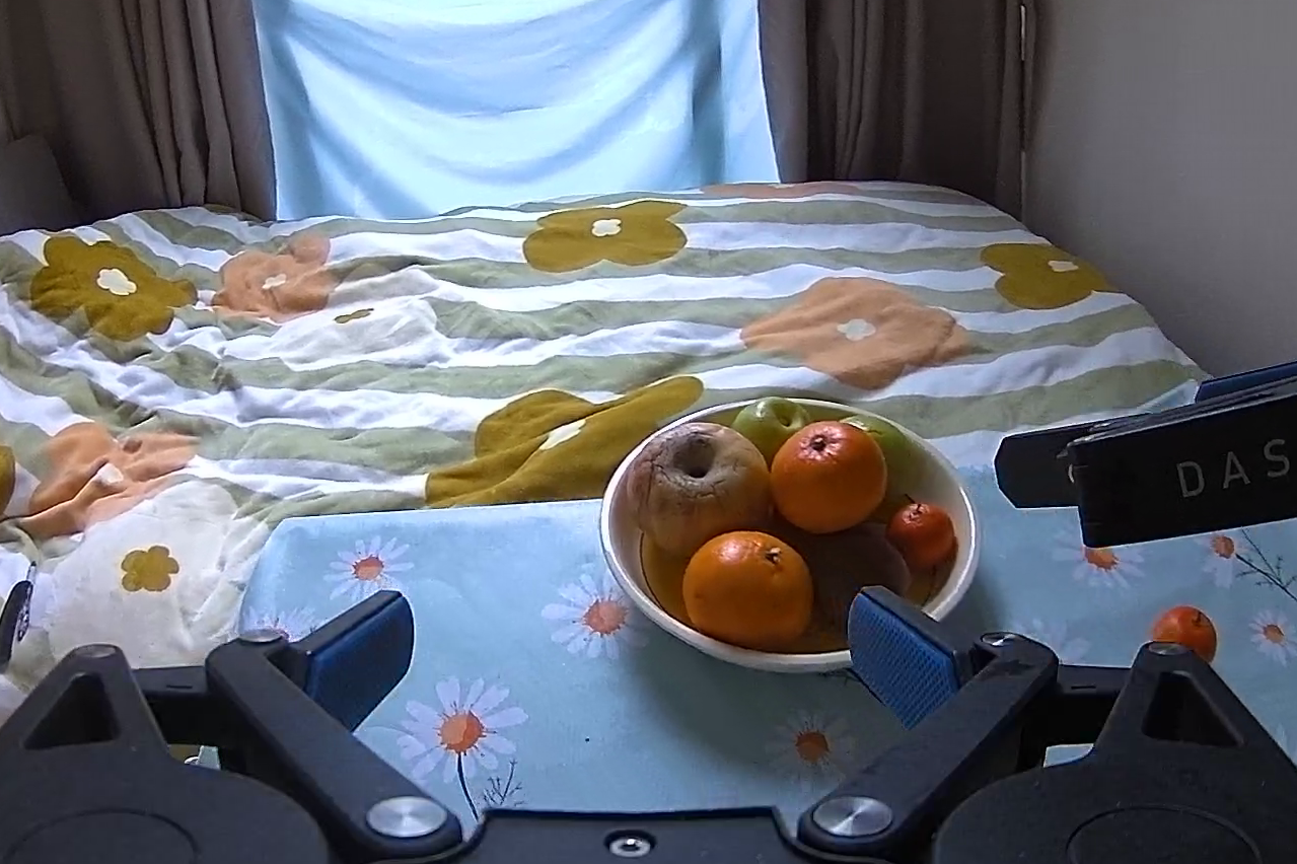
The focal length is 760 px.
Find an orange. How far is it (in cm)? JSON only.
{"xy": [745, 587], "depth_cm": 32.0}
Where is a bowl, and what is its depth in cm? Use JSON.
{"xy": [937, 483], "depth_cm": 39.8}
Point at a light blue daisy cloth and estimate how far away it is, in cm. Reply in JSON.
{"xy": [543, 693], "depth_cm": 34.3}
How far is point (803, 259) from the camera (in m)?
1.103
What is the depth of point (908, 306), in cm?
94.7
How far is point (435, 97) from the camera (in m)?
1.487
